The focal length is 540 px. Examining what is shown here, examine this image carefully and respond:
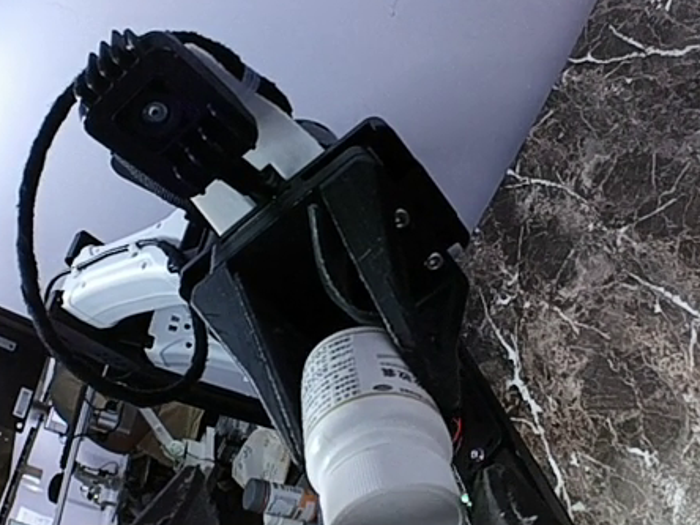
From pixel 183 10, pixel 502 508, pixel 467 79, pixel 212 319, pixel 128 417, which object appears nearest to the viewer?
pixel 502 508

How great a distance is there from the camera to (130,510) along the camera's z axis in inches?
128.71

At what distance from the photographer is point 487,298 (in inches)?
23.64

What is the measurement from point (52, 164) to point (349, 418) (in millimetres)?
622

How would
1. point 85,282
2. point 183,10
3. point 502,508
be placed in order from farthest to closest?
point 183,10 → point 85,282 → point 502,508

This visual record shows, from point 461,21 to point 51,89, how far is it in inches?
19.95

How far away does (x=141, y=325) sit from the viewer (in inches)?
18.98

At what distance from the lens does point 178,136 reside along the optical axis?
0.15 metres

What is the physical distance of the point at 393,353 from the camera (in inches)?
5.22

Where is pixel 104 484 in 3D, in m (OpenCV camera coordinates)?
(-1.644, 1.535, 3.207)

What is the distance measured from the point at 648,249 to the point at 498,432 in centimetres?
22.0

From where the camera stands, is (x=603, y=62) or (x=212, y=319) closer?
(x=212, y=319)

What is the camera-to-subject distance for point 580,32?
25.02 inches

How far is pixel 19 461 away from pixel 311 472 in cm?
431.2

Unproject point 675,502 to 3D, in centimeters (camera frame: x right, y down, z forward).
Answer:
(22.6, 17.2, 30.7)

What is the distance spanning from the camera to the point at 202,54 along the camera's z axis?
0.482 feet

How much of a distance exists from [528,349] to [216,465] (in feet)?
3.33

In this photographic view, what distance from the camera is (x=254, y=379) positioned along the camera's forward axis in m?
0.15

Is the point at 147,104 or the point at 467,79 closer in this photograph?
the point at 147,104

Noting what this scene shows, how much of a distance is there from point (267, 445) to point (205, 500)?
891mm

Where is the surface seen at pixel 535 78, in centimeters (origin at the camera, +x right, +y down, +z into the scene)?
(24.5, -23.9, 65.1)

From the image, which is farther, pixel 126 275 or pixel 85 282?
pixel 85 282

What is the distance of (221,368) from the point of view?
30.34 inches
